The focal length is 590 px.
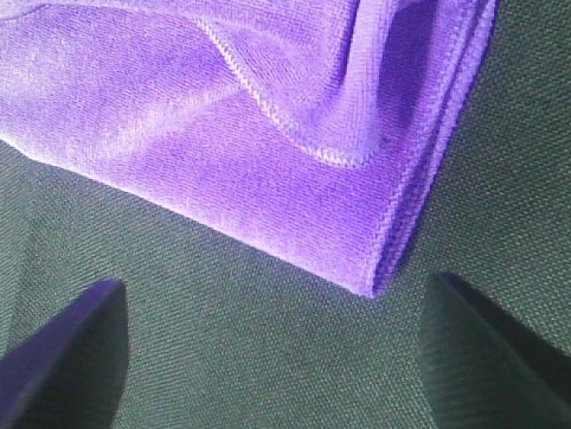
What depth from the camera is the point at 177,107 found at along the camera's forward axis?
0.817 ft

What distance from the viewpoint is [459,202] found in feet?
0.777

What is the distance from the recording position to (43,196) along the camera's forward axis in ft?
1.036

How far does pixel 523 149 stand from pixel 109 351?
0.174 meters

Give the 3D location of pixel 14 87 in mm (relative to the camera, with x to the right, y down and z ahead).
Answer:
(-130, -61, 280)

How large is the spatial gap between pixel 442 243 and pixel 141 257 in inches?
5.81

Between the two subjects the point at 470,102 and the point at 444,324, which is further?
the point at 470,102

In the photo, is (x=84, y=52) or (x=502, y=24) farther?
(x=84, y=52)

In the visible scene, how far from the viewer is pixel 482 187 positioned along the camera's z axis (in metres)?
0.232

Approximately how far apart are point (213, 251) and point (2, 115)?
0.123m

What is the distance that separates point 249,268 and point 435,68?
0.415 feet

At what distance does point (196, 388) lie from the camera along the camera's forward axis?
305 millimetres

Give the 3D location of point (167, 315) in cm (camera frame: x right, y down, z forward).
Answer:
(-5.9, 5.1, 30.2)

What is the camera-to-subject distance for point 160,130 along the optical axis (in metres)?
0.256

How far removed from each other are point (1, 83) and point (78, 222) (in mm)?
79

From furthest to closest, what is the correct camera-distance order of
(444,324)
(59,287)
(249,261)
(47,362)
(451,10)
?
(59,287), (249,261), (451,10), (444,324), (47,362)

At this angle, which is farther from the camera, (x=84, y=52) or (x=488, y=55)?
(x=84, y=52)

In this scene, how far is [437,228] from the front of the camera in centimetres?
24.2

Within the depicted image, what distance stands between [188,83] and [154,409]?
0.570ft

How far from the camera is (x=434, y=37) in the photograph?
0.202 meters

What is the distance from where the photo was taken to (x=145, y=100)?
25.3 cm

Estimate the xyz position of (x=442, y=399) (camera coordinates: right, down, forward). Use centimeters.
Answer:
(2.9, 3.4, 11.4)

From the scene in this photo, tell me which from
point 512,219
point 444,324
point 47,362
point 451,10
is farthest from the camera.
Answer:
point 512,219
